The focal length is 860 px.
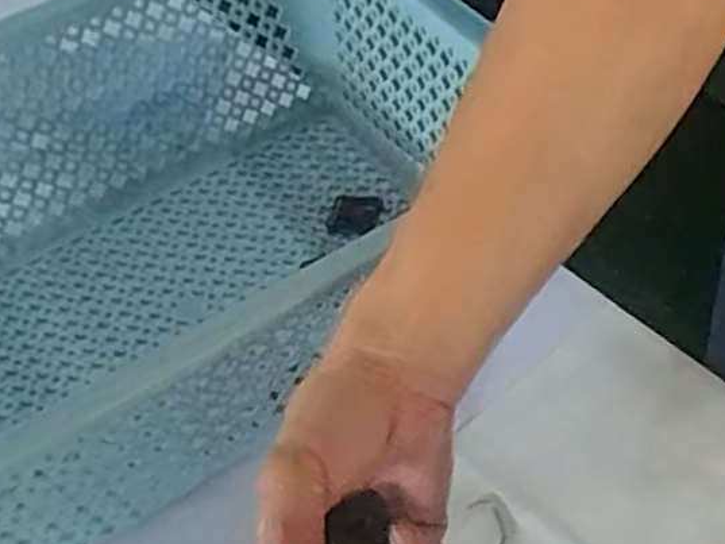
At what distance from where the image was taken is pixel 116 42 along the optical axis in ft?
1.871

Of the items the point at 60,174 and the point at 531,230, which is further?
the point at 60,174

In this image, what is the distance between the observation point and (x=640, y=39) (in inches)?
12.28

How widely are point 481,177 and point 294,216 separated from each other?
25.4 centimetres

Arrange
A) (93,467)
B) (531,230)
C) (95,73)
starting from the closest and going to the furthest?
(531,230)
(93,467)
(95,73)

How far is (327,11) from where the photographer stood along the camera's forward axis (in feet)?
1.927

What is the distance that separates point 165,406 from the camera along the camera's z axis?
473 millimetres

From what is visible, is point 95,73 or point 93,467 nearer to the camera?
point 93,467

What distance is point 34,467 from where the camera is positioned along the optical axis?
457 mm

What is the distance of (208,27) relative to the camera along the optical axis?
1.940ft

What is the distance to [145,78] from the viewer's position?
1.921 feet

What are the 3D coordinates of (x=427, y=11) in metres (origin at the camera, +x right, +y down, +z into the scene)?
(0.039, -0.138, 0.490)

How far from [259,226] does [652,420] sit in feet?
0.906

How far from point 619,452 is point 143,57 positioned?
376 mm

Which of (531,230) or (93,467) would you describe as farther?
(93,467)

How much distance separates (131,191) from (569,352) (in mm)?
311

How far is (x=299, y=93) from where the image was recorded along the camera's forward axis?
629 mm

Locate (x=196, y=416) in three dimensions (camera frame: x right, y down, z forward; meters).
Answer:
(-0.084, 0.078, 0.467)

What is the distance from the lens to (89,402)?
49.2cm

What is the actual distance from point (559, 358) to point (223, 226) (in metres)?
0.236

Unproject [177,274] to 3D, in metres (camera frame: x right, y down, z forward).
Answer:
(-0.106, 0.005, 0.551)

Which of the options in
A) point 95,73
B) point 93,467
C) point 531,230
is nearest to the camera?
point 531,230

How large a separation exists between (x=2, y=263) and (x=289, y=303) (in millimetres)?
192
